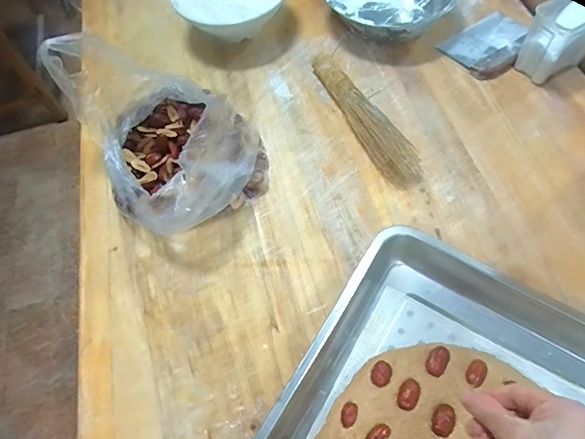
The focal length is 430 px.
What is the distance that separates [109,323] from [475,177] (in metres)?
0.514

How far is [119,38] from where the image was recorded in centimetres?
80.2

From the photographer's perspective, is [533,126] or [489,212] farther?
[533,126]

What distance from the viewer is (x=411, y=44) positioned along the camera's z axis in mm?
725

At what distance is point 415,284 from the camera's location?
516 mm

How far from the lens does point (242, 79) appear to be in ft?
2.368

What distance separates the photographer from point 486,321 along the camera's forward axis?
0.497 meters

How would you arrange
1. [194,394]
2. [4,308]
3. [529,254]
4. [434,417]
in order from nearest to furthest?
1. [434,417]
2. [194,394]
3. [529,254]
4. [4,308]

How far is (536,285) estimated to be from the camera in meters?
0.514

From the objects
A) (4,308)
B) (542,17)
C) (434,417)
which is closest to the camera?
(434,417)

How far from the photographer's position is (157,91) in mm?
640

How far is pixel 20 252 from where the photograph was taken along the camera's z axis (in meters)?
1.651

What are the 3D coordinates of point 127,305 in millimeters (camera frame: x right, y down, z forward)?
(-206, 107, 543)

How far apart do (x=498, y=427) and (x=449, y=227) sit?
0.939 feet

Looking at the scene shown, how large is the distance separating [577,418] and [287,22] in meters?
0.722

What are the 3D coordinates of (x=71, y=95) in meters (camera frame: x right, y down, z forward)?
(-0.293, -0.164, 0.567)

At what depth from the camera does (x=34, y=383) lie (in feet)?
4.574

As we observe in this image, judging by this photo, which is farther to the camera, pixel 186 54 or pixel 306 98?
pixel 186 54

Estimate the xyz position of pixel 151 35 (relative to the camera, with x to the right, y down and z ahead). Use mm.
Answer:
(-272, -356, 821)

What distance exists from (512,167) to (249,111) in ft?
1.313

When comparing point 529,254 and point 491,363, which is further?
point 529,254

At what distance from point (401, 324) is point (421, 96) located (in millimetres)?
369

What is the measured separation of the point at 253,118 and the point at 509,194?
386mm
